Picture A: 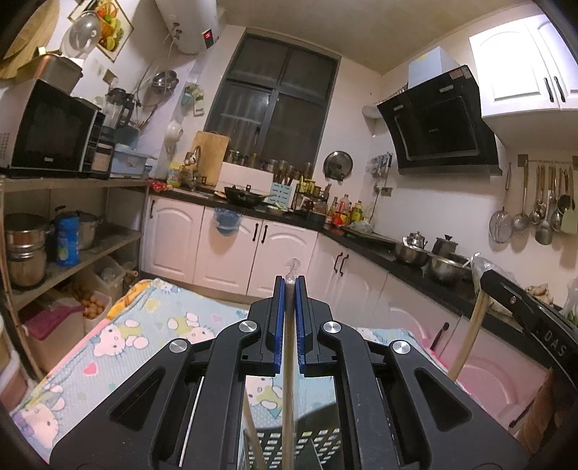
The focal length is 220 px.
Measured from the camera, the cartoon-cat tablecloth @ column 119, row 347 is 251 mm away.
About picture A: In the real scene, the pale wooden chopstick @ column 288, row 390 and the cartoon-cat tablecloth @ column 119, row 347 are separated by 333 mm, point to point.
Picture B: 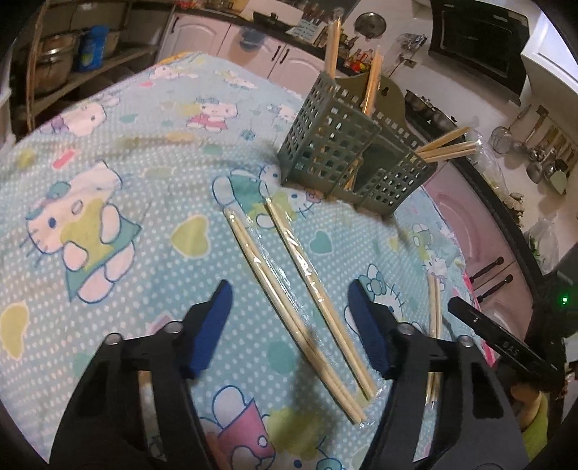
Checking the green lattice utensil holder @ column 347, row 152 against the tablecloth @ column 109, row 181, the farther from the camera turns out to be the green lattice utensil holder.
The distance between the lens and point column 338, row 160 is 223 mm.
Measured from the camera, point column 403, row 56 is 1321 mm away.
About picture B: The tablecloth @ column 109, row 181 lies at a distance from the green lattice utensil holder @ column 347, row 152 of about 222 mm.
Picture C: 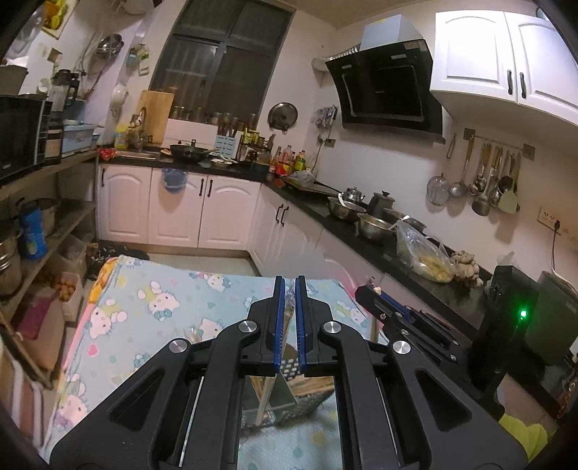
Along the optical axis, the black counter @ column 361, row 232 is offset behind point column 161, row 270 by 243 mm.
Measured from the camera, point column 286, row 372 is 304 mm away.
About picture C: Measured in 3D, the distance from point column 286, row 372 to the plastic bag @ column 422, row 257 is 521 mm.
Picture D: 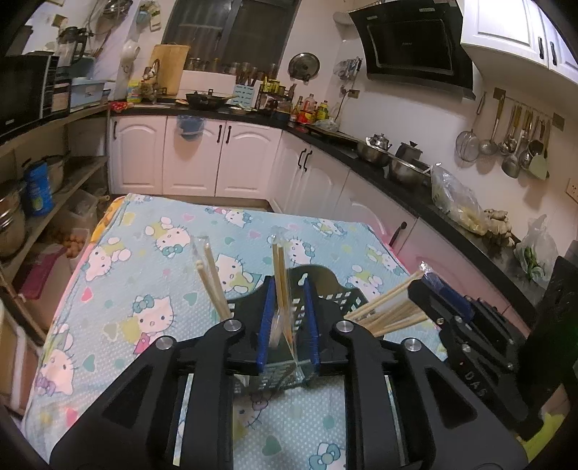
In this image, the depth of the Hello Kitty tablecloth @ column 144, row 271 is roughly 328 mm.
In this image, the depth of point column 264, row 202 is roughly 1764 mm.
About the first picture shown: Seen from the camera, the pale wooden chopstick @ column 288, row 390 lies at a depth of 104 mm.
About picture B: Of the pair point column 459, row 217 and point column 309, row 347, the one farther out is point column 459, row 217.
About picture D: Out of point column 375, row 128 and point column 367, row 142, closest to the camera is point column 367, row 142.
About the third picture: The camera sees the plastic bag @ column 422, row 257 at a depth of 587 mm.
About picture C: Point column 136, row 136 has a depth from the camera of 1348 mm.
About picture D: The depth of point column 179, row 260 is 379 mm.
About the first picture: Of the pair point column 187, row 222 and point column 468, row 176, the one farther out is point column 187, row 222.
